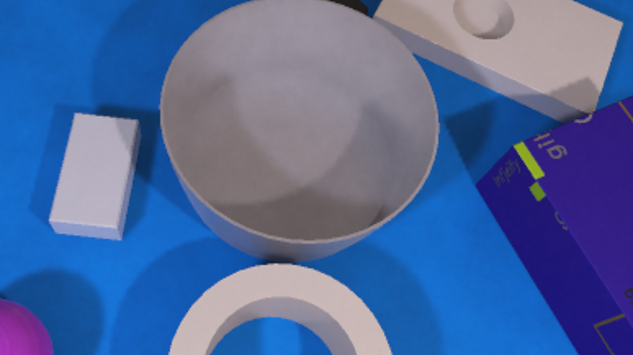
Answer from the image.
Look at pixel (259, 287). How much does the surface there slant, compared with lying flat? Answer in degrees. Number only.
0

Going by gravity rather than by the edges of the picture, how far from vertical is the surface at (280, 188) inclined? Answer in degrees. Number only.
90

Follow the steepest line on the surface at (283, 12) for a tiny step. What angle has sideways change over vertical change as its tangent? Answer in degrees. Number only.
6

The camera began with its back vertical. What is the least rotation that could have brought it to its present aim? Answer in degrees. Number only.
65

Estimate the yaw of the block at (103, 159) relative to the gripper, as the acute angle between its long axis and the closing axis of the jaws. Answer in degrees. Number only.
88

